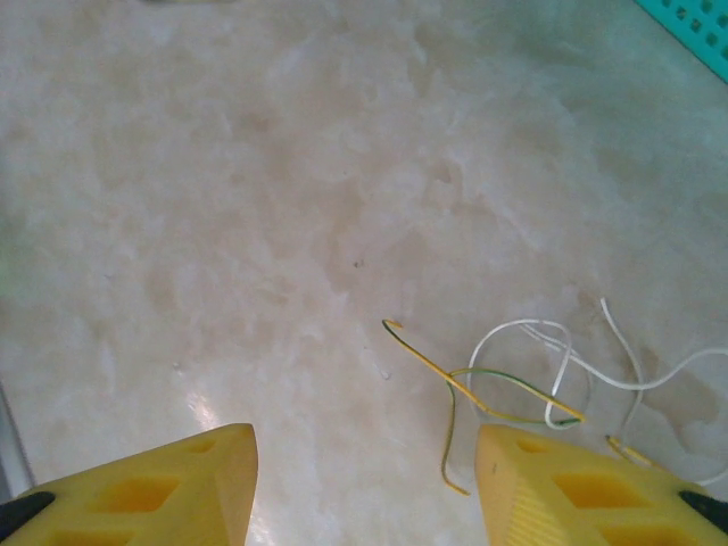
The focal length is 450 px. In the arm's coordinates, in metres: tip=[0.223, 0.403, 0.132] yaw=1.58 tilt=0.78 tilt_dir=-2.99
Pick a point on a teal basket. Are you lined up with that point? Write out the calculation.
Teal basket: at (696, 22)
Going straight down, the gripper lands at: (401, 435)
Gap right in the image ≈ 0.159 m
Gap up in the image ≈ 0.199 m
Image right, in the arm's axes = (cos(yaw), sin(yaw)) = (cos(1.58), sin(1.58)) = (-0.009, 1.000)
Image up, in the arm's axes = (-sin(yaw), cos(yaw)) = (-1.000, -0.009)
Move = gap right × image right + gap up × image up = 0.159 × (-0.009, 1.000) + 0.199 × (-1.000, -0.009) = (-0.200, 0.157) m
Goal = tip + move = (0.223, 0.403) + (-0.200, 0.157) = (0.023, 0.560) m
Distance to move = √((-0.200)² + 0.157²) = 0.254 m
Lined up (within 0.02 m)? 0.254 ≥ 0.02, so no
